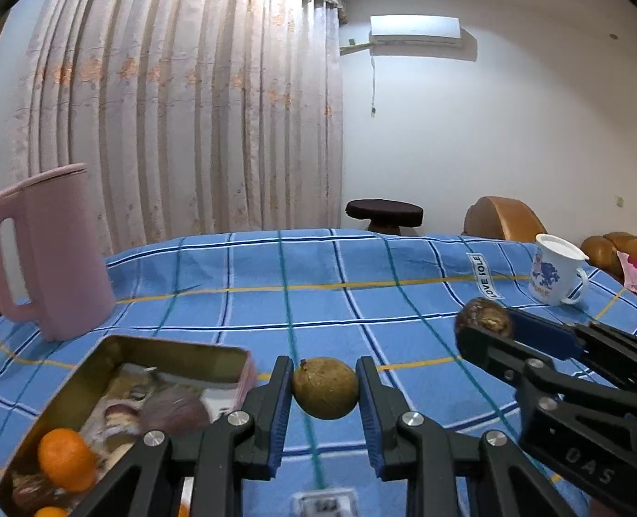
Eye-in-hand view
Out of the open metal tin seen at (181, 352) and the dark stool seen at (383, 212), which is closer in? The open metal tin.
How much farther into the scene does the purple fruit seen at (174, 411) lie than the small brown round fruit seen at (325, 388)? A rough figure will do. Around 4 cm.
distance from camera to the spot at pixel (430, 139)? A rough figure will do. Around 225 cm.
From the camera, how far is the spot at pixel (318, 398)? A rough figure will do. Around 10 cm.
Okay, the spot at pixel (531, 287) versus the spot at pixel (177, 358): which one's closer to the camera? The spot at pixel (177, 358).
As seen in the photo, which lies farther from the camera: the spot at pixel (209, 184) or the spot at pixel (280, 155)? The spot at pixel (280, 155).
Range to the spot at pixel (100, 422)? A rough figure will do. Around 15 cm.
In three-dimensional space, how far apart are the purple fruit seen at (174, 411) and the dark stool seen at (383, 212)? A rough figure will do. Around 205 cm.
